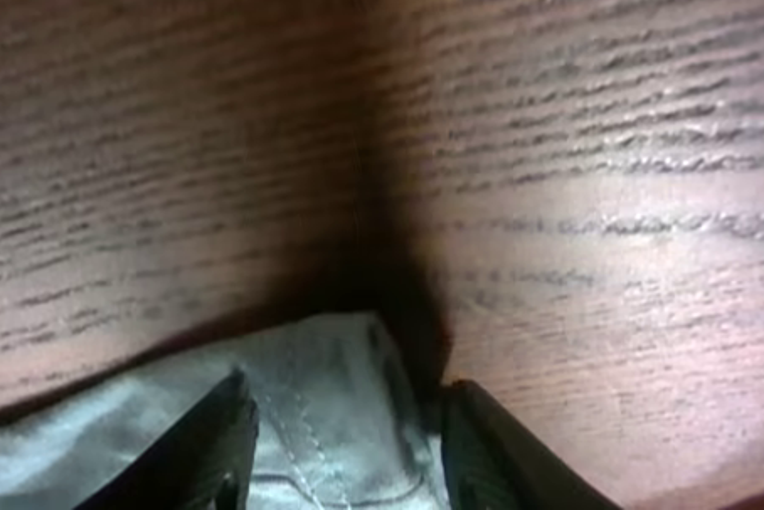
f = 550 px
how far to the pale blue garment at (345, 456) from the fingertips 0.4 inches.
